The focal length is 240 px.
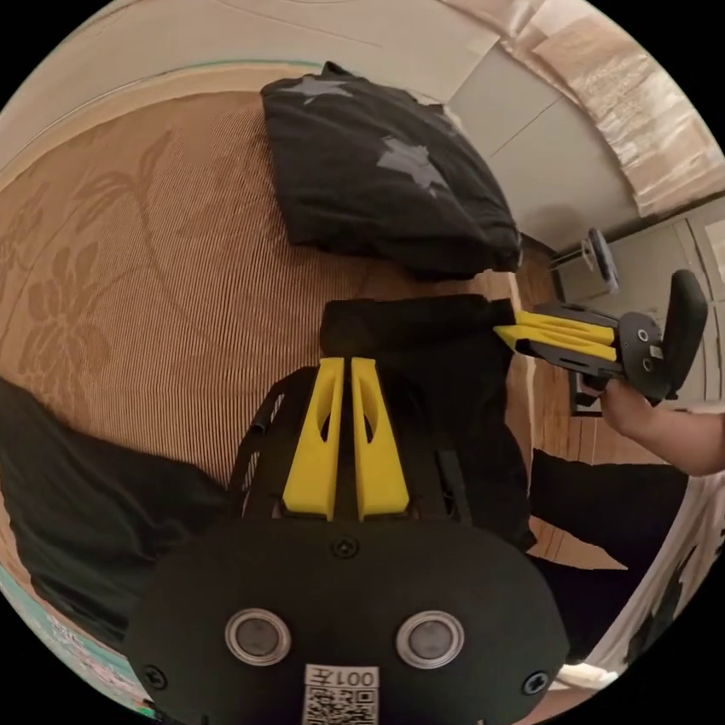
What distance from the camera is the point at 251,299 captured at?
0.745ft

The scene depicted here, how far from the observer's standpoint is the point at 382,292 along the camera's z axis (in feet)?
0.90

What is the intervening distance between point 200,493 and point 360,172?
13.00 inches

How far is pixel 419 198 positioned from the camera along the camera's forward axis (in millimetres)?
184

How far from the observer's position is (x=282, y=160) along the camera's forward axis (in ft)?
0.57

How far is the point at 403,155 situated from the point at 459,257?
12.3 centimetres

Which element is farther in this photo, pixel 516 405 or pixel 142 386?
pixel 516 405

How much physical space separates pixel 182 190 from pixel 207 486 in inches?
13.57

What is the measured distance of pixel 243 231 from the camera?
0.23 meters

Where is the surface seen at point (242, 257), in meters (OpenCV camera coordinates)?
(-0.129, -0.114, 0.225)

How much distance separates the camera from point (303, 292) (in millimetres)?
245

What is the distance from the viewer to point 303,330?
240 millimetres

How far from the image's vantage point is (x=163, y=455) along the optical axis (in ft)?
0.58

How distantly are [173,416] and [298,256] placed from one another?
0.700ft

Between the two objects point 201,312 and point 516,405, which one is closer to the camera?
point 201,312

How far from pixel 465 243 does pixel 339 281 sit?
0.14 m

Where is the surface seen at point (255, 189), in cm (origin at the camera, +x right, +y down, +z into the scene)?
(-13.1, -21.6, 23.6)

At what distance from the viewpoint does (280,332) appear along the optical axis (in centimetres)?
23.4

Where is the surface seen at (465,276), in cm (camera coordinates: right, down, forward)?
(13.8, -11.4, 29.3)

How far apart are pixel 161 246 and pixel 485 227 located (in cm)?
36.4
